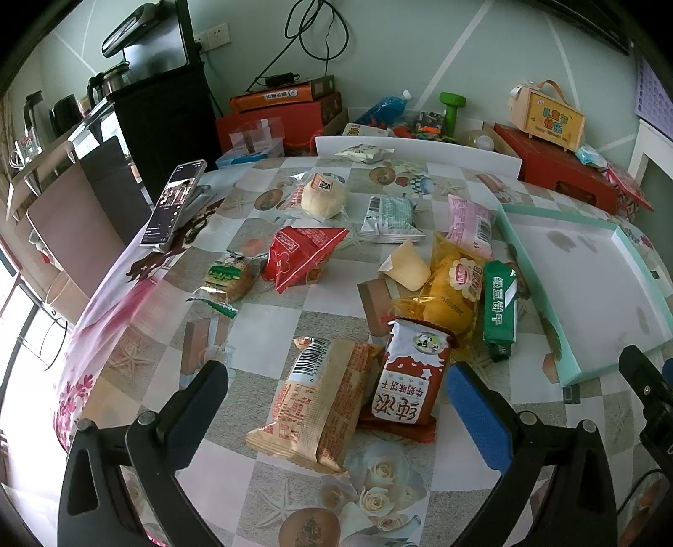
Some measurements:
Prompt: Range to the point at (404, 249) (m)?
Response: That's 0.213 m.

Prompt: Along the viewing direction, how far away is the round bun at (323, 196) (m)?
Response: It's 0.281 m away.

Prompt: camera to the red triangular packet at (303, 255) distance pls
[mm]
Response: That's 209 mm.

